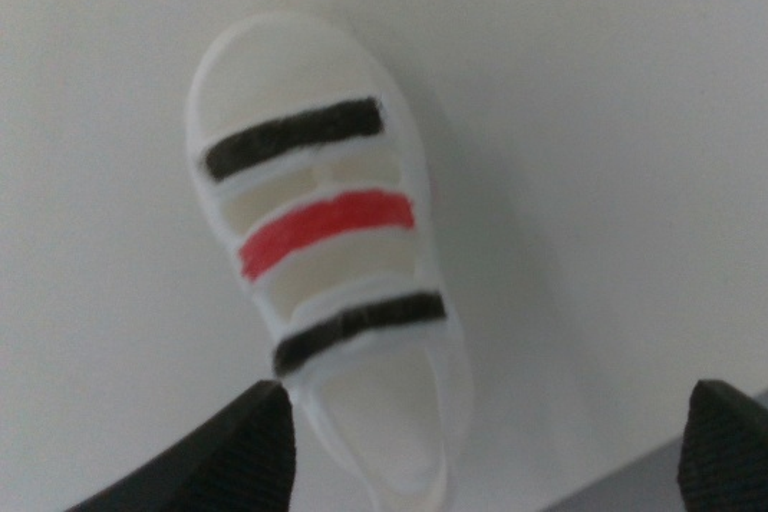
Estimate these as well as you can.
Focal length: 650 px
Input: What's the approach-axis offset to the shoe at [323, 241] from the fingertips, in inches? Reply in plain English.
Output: Moving straight along its axis, the tool tip reaches the level of the shoe at [323, 241] after 1.8 inches.
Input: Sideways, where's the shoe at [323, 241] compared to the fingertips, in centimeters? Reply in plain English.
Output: Seen from the wrist camera, the shoe at [323, 241] is offset from the fingertips by 3.8 centimeters to the left.
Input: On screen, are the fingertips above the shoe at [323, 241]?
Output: No.
